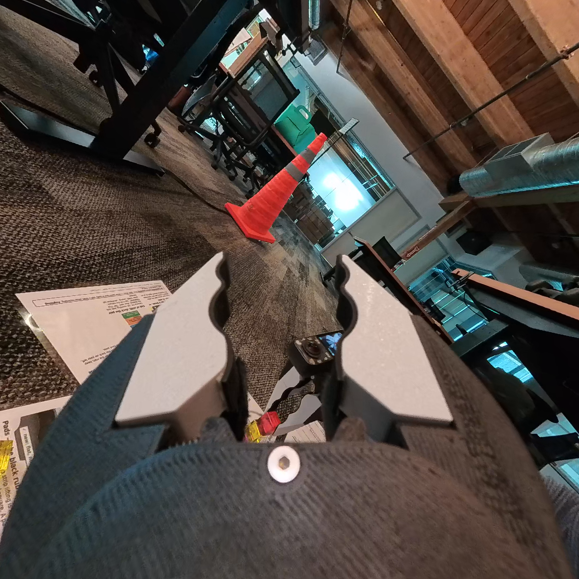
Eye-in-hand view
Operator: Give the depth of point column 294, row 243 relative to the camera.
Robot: Roughly 3.504 meters
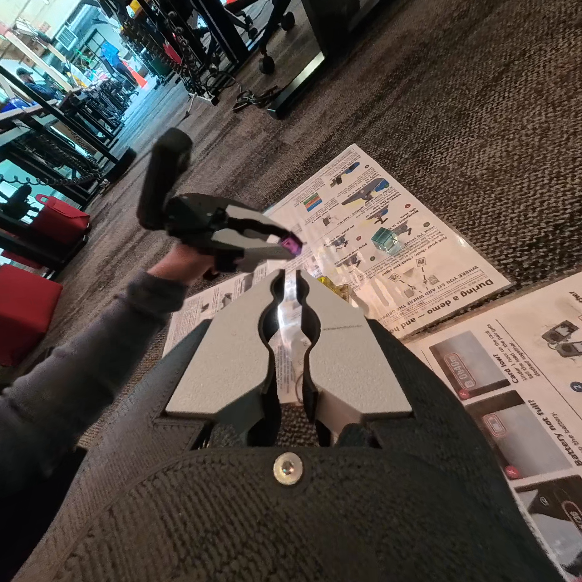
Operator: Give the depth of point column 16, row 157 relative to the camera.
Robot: Roughly 2.186 meters
